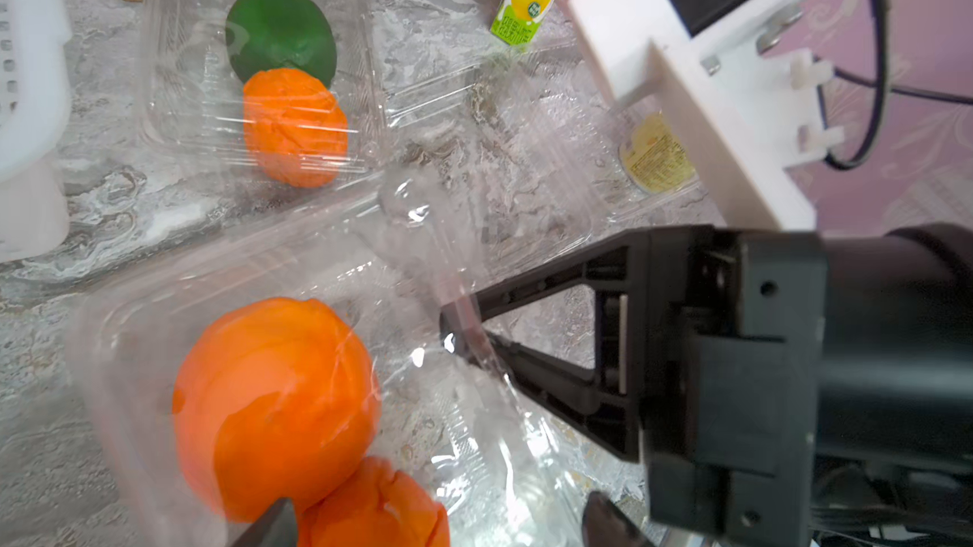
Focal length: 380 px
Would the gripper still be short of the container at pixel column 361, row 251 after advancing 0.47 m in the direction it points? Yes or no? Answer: No
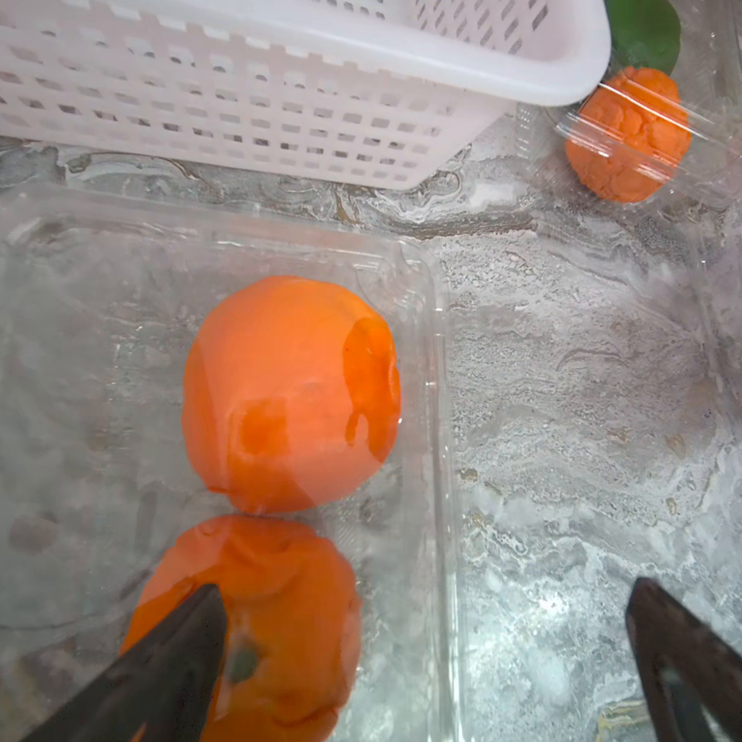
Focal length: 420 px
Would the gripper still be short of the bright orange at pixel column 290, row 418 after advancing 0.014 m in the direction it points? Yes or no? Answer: Yes
